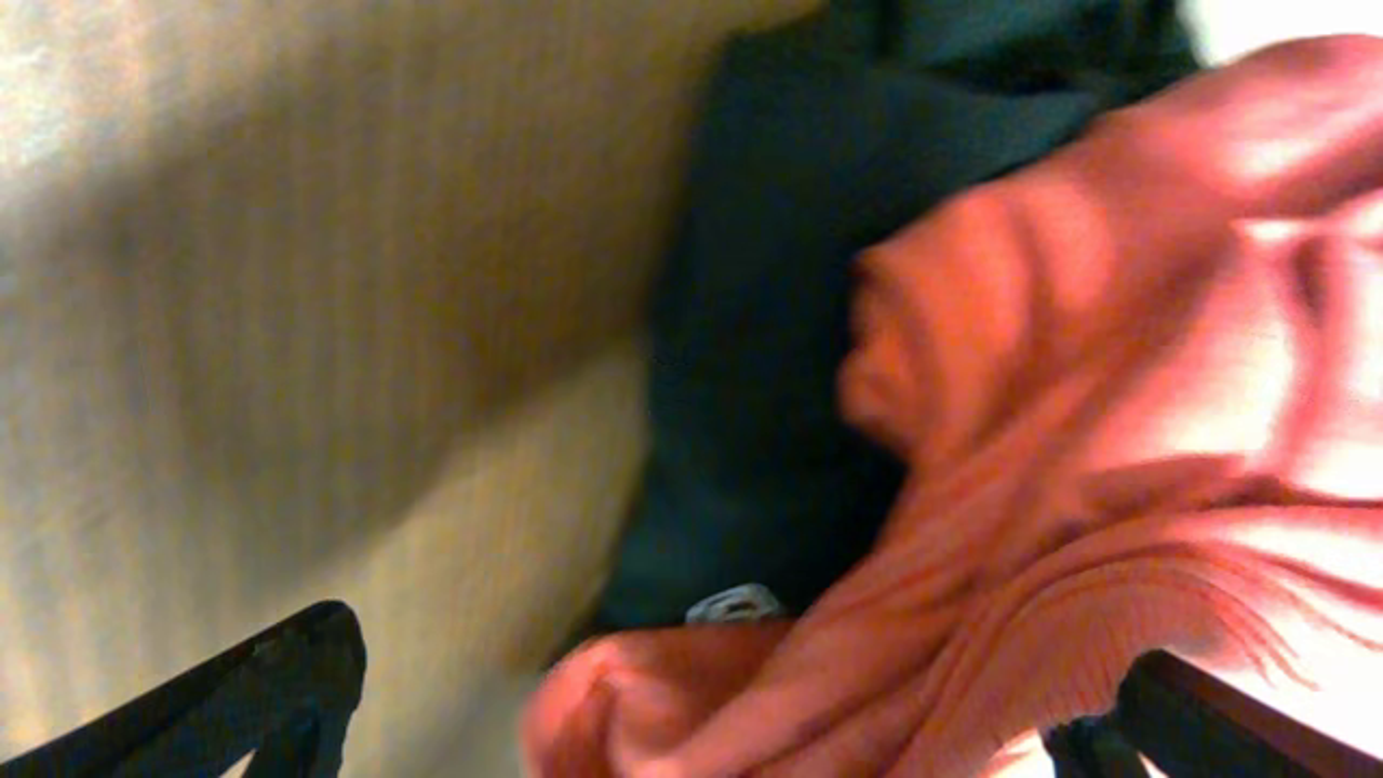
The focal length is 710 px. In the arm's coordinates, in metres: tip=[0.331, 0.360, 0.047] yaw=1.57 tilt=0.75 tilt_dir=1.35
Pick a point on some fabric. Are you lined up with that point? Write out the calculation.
Fabric: pixel (1131, 504)
Where the gripper would land, going straight down: (485, 441)
Error right in the image ≈ 0.055 m
Error up in the image ≈ 0.013 m (as if seen from straight overhead; perspective puts the point's pixel below the landing spot)
Image right, in the arm's axes = (cos(yaw), sin(yaw)) = (cos(1.57), sin(1.57)) = (0.001, 1.000)
Image up, in the arm's axes = (-sin(yaw), cos(yaw)) = (-1.000, 0.001)
Move = error right · image right + error up · image up = 0.055 · (0.001, 1.000) + 0.013 · (-1.000, 0.001) = (-0.013, 0.055) m
Target = tip + move = (0.331, 0.360) + (-0.013, 0.055) = (0.318, 0.415) m
Distance to move = √((-0.013)² + 0.055²) = 0.057 m
Lined up (within 0.02 m)? 0.057 ≥ 0.02, so no
